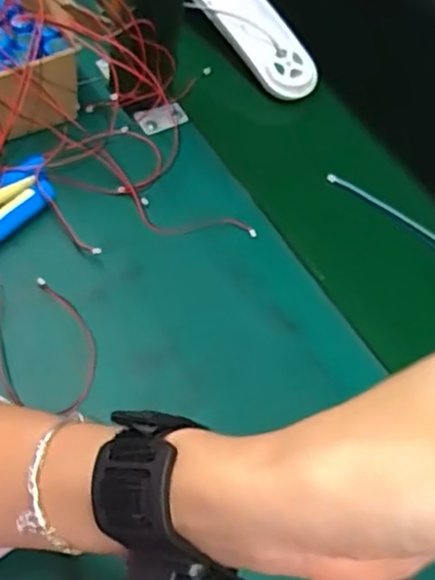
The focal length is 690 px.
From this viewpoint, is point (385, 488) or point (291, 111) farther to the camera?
point (291, 111)

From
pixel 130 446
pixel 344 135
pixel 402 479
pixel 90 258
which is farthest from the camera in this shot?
pixel 344 135

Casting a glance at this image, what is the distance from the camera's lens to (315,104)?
629 millimetres

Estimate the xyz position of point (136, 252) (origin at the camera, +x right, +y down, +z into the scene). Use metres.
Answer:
(-0.062, -0.028, 0.512)

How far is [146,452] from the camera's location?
0.233 m

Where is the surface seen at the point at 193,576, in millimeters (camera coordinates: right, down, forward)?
(-9, 96, 231)

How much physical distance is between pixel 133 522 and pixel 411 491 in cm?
9.4

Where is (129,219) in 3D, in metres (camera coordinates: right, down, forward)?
(-0.068, -0.054, 0.523)

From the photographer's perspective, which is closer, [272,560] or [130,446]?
[272,560]

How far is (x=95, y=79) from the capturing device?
0.601 m

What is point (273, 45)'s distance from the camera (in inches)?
24.32

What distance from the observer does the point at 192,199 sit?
53.8 cm

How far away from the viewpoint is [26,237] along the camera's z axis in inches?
19.45

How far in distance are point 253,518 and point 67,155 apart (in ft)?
1.210

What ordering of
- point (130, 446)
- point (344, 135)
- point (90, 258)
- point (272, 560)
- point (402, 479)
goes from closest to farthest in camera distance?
1. point (402, 479)
2. point (272, 560)
3. point (130, 446)
4. point (90, 258)
5. point (344, 135)

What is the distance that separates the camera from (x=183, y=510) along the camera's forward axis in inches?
8.82

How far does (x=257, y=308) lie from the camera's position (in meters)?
0.501

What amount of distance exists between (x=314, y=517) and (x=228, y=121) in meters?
0.469

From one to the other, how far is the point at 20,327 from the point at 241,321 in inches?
6.10

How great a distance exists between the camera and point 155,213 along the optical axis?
0.530 meters

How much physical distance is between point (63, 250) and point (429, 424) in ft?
1.167

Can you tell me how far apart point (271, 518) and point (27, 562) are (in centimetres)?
20.3

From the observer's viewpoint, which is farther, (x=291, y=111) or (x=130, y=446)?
(x=291, y=111)
